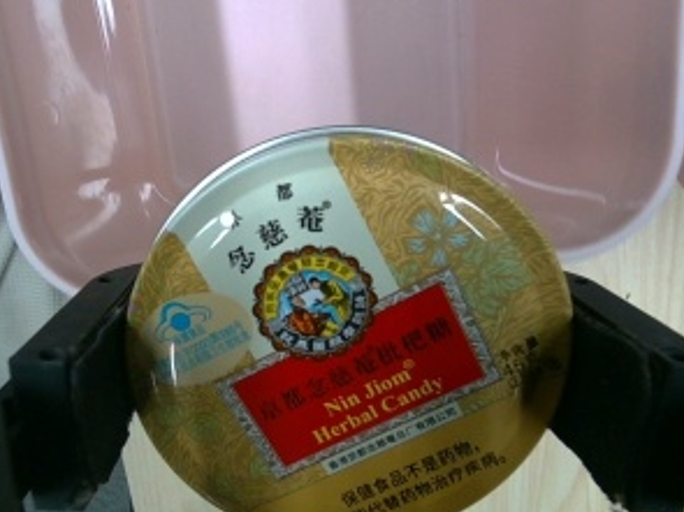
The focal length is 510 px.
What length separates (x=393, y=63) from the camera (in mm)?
232

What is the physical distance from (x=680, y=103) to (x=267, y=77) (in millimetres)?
159

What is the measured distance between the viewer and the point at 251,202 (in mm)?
64

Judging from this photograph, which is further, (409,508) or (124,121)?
(124,121)

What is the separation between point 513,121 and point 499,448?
201 mm

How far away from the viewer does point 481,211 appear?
0.222 feet

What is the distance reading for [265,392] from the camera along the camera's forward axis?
0.070 metres

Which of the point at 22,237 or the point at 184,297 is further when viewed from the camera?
the point at 22,237

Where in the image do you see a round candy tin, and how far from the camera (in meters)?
(346,337), 0.069 meters

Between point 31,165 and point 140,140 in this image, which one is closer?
point 31,165

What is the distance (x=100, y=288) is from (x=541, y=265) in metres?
0.067

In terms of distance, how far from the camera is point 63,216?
140mm

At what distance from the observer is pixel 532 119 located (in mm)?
248

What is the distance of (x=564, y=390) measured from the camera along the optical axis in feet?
0.265

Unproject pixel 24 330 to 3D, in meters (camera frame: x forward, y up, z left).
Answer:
(0.316, -0.050, 0.213)

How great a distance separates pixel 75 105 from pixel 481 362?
0.220 m

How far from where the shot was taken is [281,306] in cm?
6.7

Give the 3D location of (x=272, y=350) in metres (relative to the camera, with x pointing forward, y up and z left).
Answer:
(0.069, -0.013, 0.010)
